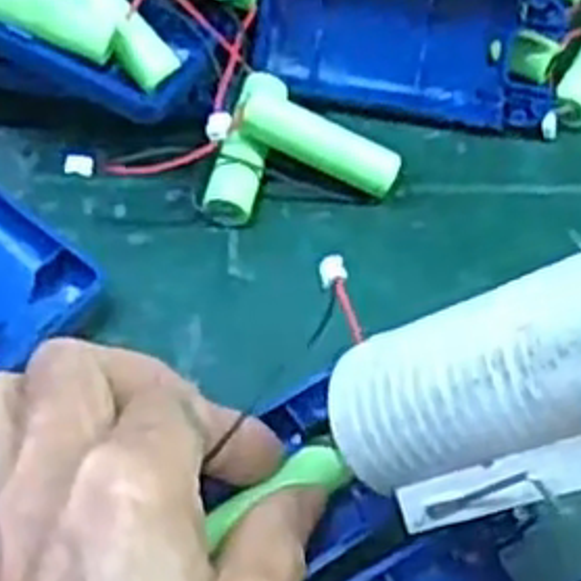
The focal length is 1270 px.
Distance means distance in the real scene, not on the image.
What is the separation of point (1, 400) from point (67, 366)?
0.017 meters

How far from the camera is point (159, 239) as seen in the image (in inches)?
15.17

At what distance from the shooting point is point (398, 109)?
409mm

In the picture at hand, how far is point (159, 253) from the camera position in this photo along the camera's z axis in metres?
0.383

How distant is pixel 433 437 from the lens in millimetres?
279

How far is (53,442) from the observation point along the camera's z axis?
280 mm

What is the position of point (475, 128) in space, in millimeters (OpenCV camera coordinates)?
(58, -51, 402)

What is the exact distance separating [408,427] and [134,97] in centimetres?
14.3

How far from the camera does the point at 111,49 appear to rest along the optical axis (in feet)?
1.230

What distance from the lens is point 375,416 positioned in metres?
0.290

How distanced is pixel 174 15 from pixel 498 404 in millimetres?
178

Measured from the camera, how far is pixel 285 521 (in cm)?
30.6

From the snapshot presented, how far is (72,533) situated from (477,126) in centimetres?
20.5

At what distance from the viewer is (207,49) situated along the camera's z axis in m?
0.389

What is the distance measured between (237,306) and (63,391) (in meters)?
0.088

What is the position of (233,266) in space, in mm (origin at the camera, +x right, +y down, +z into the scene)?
(-17, -7, 379)

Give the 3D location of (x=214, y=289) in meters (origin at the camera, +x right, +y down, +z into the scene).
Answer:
(-0.022, 0.000, 0.376)

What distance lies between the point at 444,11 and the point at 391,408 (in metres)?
0.165

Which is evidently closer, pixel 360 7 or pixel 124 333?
pixel 124 333
